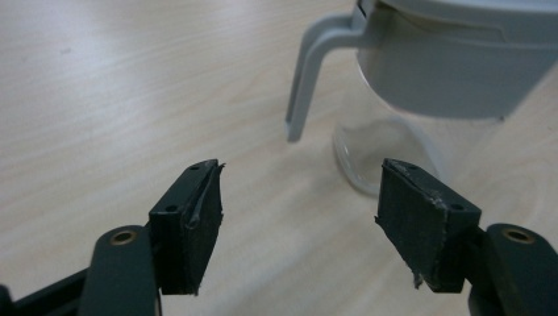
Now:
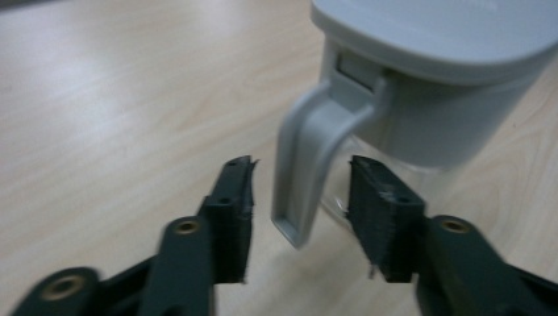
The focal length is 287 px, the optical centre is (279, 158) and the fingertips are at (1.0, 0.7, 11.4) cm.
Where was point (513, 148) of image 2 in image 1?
[548, 148]
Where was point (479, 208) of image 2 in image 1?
[516, 196]
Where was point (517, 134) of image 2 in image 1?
[552, 137]
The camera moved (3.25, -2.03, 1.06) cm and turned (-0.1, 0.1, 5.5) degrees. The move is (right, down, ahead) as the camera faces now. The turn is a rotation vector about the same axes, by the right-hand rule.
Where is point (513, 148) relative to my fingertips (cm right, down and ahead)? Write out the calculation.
Match in image 1: (548, 148)
Lens distortion: small
Without the rotation = (548, 148) rotated by (0.1, -0.1, -5.5) degrees = (545, 122)
Parallax in x = 545 − 513 = 32 px
Pixels from centre = 545 − 279 = 266 px
Depth = (focal length × move right − pixels from centre × move ahead) / parallax = (287 × 3.25 − 266 × 1.06) / 32 = (932.75 − 281.96) / 32 = 650.79 / 32 = 20.3 cm
Right of the camera ≈ 16.8 cm
Down from the camera ≈ -0.7 cm
From the fingertips = (right, down, depth) − fingertips = (16.8, -0.7, 20.3) − (1.0, 0.7, 11.4) = (15.8, -1.4, 8.9) cm
Would the fingertips close on that exact spot? no
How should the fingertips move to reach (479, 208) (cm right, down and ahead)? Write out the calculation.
Match in image 1: (516, 196)
Lens distortion: small
Without the rotation = (516, 196) rotated by (0.1, -0.1, -5.5) degrees = (518, 173)
Parallax in x = 518 − 479 = 39 px
Pixels from centre = 518 − 279 = 239 px
Depth = (focal length × move right − pixels from centre × move ahead) / parallax = (287 × 3.25 − 239 × 1.06) / 39 = (932.75 − 253.34) / 39 = 679.41 / 39 = 17.4 cm
Right of the camera ≈ 12.3 cm
Down from the camera ≈ 3.1 cm
From the fingertips = (right, down, depth) − fingertips = (12.3, 3.1, 17.4) − (1.0, 0.7, 11.4) = (11.3, 2.4, 6.0) cm
Would the fingertips close on that exact spot? no
